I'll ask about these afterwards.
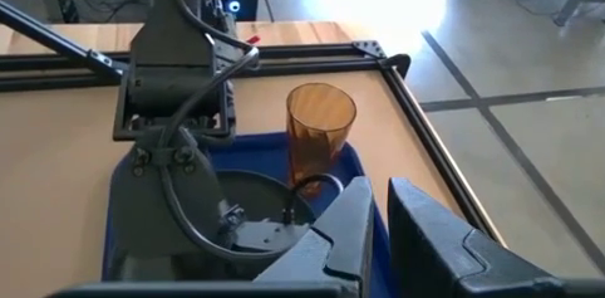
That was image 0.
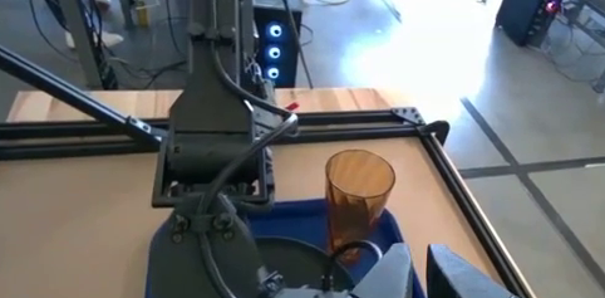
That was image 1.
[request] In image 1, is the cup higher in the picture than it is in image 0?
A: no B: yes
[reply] A
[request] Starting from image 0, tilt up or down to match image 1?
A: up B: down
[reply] A
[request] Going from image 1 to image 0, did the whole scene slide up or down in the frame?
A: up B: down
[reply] A
